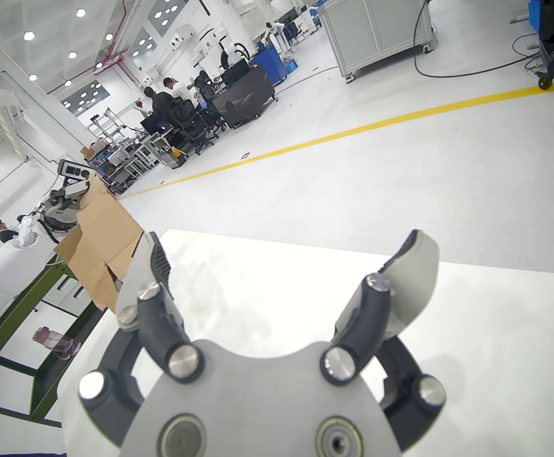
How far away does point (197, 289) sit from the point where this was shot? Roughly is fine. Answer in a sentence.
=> The z-distance from the camera to point (197, 289) is 472 mm.
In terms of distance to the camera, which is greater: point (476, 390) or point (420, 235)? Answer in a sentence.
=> From the camera's viewpoint, the farther of point (476, 390) and point (420, 235) is point (476, 390).
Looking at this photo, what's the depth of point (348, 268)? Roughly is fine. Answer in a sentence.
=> Point (348, 268) sits 310 mm from the camera.
